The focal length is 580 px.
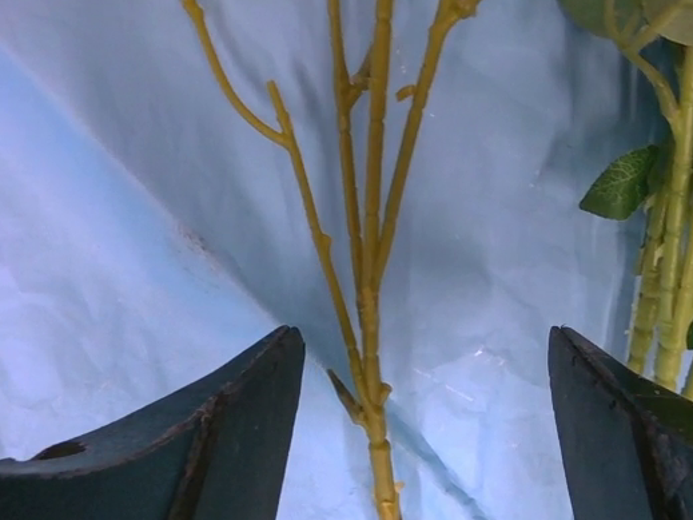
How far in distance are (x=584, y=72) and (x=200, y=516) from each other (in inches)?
5.50

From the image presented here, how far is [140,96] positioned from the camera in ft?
0.481

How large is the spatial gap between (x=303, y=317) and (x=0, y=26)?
9.9 cm

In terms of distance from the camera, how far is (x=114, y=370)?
0.168 meters

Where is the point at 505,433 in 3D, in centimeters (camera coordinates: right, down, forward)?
(5.2, 5.6, 18.2)

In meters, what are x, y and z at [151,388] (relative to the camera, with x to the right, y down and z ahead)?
(-0.054, 0.036, 0.170)

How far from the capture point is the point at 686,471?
0.209 feet

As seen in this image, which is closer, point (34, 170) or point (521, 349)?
point (34, 170)

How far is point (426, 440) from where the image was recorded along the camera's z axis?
0.180 metres

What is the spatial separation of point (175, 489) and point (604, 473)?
0.069m

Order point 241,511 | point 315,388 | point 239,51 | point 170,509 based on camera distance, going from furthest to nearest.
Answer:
1. point 315,388
2. point 239,51
3. point 241,511
4. point 170,509

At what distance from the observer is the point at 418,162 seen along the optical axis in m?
0.156

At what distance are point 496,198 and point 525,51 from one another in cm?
4.0

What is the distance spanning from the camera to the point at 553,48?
14.9 cm

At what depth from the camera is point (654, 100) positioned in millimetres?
154

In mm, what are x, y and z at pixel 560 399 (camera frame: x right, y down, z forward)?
(49, 32, 128)

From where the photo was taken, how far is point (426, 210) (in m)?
0.160

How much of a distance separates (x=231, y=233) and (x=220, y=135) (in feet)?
0.083

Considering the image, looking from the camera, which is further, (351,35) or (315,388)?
(315,388)

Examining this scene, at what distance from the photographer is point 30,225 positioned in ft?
0.510

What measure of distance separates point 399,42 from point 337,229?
0.169 ft

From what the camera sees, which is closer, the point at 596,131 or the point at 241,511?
the point at 241,511

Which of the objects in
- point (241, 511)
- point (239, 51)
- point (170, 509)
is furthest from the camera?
point (239, 51)
